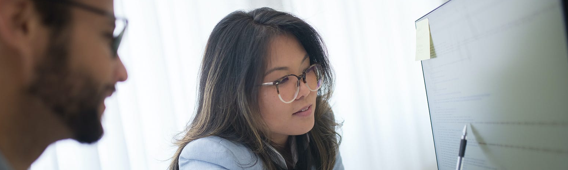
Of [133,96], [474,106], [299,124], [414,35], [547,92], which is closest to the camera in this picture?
[547,92]

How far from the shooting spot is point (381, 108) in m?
1.47

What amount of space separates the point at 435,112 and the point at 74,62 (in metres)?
0.83

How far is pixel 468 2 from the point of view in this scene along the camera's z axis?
0.71 meters

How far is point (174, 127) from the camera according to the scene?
128 cm

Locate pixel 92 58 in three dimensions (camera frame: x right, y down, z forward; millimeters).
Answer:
(-232, -32, 415)

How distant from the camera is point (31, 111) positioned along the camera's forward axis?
39cm

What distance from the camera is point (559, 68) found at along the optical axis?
566 millimetres

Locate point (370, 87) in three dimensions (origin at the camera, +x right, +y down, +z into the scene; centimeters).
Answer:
(36, 1, 146)

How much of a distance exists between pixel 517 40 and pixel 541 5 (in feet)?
0.26

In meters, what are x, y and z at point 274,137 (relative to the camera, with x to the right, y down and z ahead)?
(-0.03, 0.16, 1.05)

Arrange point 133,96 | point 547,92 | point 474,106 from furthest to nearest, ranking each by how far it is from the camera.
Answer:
point 133,96, point 474,106, point 547,92

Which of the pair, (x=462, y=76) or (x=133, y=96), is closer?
(x=462, y=76)

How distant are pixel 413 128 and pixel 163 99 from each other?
1.02 m

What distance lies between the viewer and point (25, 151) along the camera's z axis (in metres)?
0.41

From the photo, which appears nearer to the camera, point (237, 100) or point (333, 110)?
point (237, 100)

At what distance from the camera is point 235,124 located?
0.93 metres

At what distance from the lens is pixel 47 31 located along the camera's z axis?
38 cm

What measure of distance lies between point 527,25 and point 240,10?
692mm

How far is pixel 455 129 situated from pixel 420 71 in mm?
648

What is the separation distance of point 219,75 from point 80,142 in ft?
1.62

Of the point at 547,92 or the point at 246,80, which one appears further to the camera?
the point at 246,80

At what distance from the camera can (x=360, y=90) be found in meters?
1.45
